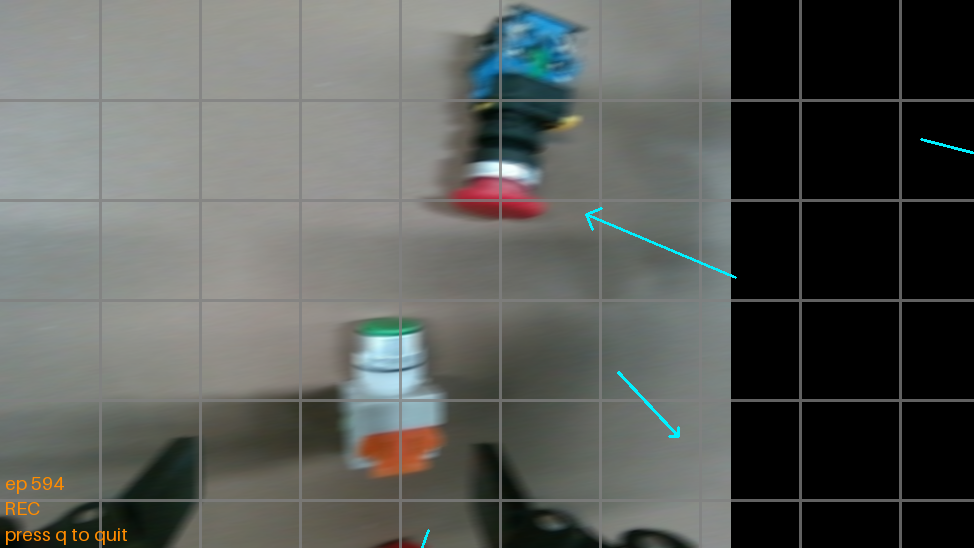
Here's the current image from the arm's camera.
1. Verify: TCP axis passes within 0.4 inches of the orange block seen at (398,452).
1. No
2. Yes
1
